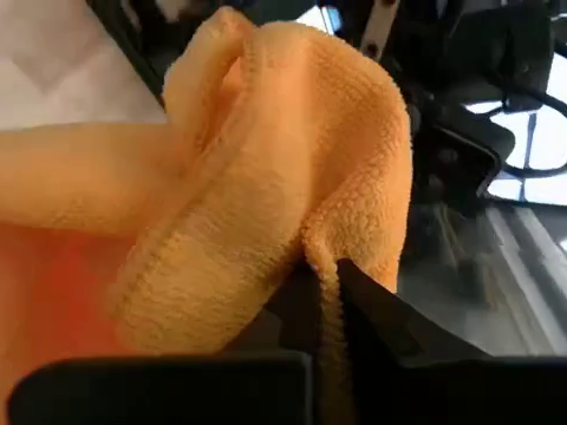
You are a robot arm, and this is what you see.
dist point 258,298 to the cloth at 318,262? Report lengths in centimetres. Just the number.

2.2

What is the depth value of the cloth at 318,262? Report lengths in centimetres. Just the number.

10.1

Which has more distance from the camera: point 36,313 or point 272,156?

point 36,313

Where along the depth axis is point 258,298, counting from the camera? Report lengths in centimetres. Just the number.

11.0

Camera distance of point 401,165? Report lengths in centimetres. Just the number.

10.9

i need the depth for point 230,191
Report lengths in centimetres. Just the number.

10.5

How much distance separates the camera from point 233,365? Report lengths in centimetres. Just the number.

3.6

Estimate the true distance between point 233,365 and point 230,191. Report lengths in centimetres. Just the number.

7.3

